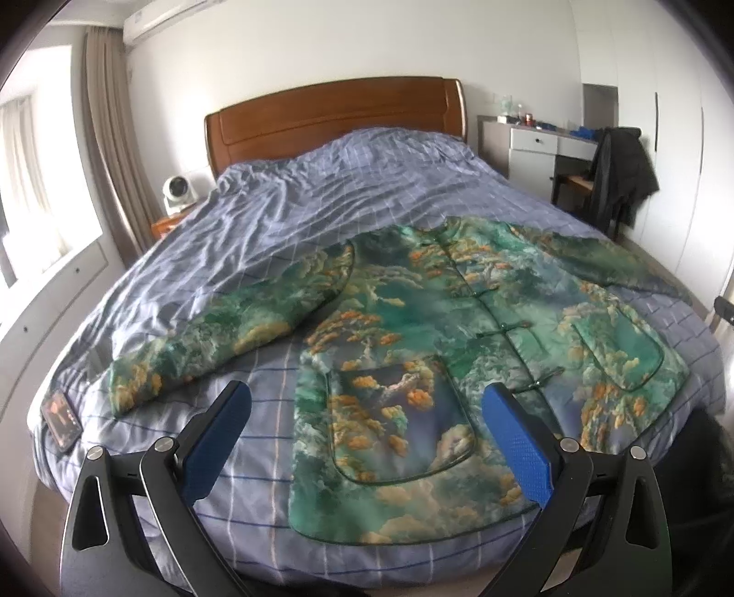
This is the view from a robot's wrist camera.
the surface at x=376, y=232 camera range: 62 centimeters
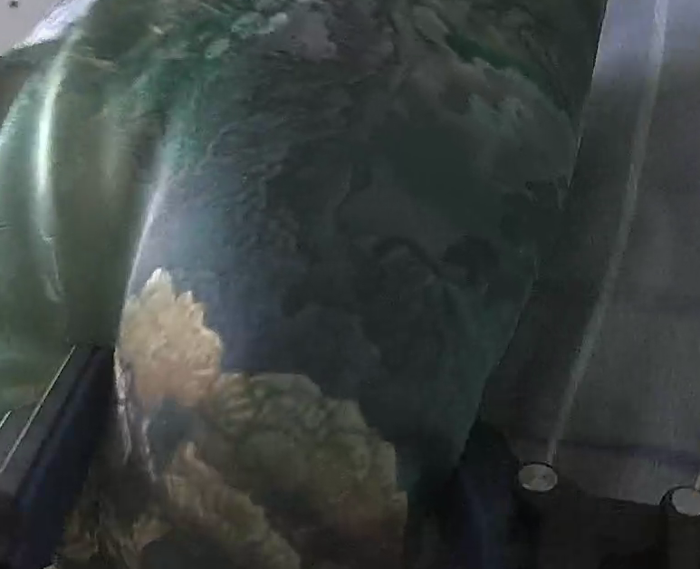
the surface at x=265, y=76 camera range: 9 centimeters
